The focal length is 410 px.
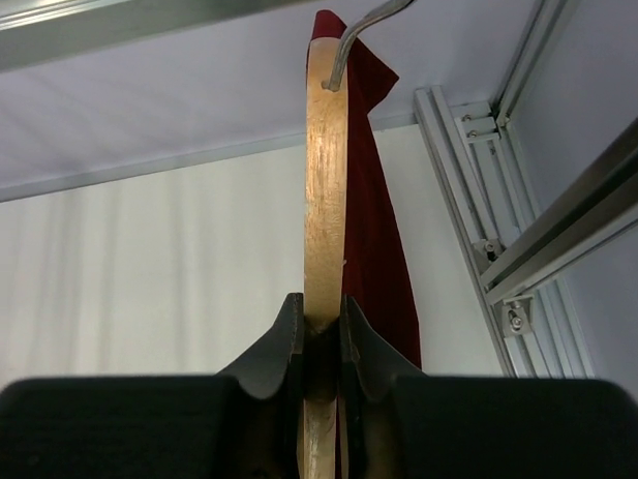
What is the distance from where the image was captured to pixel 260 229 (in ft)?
1.94

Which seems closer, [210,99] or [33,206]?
[210,99]

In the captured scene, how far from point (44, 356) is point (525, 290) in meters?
0.63

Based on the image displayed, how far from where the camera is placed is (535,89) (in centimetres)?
54.3

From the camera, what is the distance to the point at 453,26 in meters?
0.50

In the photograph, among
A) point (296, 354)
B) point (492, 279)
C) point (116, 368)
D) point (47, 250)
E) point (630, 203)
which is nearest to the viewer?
point (296, 354)

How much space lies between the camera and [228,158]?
2.088 feet

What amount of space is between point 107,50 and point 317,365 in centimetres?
50.0

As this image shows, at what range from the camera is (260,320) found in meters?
0.55

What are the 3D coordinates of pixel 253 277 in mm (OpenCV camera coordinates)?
(-91, 54, 568)

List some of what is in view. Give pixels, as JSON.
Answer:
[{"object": "t-shirt", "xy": [385, 229]}]

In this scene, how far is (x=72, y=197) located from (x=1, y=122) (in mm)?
136

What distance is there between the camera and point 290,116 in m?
0.62

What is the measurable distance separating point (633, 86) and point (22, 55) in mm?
624

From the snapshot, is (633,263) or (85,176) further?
(85,176)

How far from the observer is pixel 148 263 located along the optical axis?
59.7cm

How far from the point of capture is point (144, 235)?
61.2 centimetres

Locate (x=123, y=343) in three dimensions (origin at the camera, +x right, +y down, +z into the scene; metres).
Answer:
(-0.272, 0.145, 0.562)
